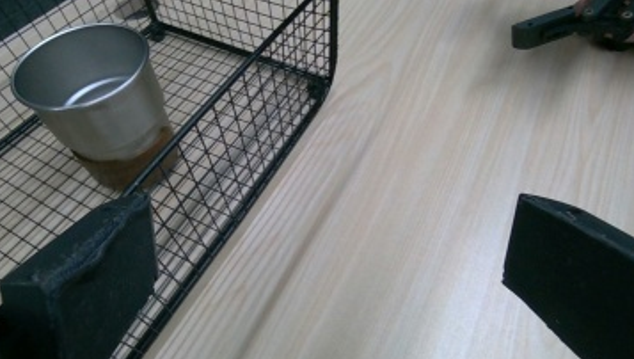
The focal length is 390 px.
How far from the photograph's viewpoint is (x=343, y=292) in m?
0.239

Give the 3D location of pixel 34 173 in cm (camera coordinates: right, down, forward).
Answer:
(-21.5, -0.5, 28.1)

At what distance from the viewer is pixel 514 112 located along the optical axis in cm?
32.5

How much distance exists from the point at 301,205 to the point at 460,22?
10.45 inches

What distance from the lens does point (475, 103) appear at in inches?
13.05

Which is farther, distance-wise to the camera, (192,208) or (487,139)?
(487,139)

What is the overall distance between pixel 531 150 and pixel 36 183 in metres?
0.378

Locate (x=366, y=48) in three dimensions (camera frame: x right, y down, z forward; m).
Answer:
(0.047, -0.125, 0.374)

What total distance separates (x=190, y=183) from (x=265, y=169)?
57 millimetres

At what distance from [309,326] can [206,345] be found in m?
0.061

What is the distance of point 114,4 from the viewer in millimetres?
423

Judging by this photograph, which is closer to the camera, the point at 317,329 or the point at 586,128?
the point at 317,329

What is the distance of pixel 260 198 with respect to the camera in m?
0.277

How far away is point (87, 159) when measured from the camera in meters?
0.234

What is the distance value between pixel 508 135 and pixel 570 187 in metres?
0.057

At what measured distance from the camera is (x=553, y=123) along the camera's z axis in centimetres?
31.8

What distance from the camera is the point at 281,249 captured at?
0.255 metres

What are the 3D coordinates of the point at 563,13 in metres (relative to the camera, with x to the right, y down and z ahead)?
(0.180, -0.121, 0.291)

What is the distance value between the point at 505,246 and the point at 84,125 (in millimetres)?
266

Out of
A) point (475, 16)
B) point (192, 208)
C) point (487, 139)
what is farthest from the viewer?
point (475, 16)

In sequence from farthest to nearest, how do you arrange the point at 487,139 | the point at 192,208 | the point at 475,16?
the point at 475,16 → the point at 487,139 → the point at 192,208

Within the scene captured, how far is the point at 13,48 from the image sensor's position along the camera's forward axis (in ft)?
1.225

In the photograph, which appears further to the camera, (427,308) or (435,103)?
(435,103)
